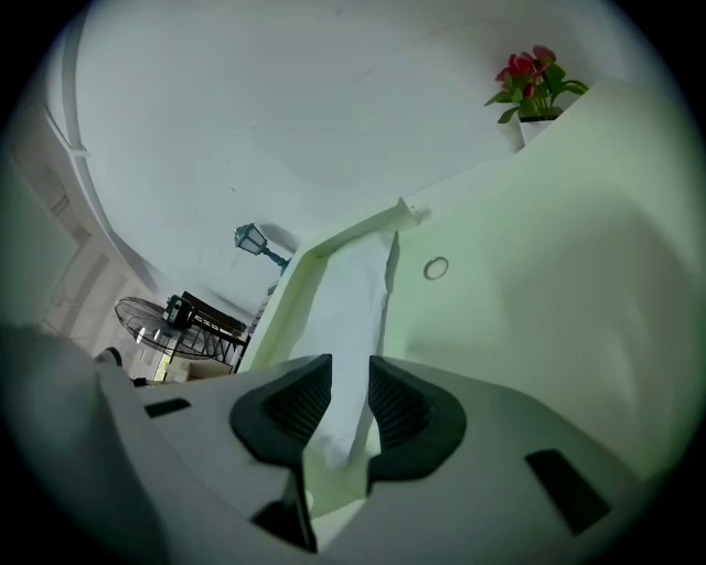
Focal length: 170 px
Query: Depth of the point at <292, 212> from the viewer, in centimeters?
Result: approximately 36.2 centimeters
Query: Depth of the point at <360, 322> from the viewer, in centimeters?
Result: approximately 18.5 centimeters
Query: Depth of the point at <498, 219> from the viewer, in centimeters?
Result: approximately 14.2 centimeters
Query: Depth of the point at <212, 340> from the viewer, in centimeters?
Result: approximately 241.6 centimeters
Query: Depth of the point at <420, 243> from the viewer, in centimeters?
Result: approximately 20.0 centimeters
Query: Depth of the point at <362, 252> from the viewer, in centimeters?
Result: approximately 24.4 centimeters
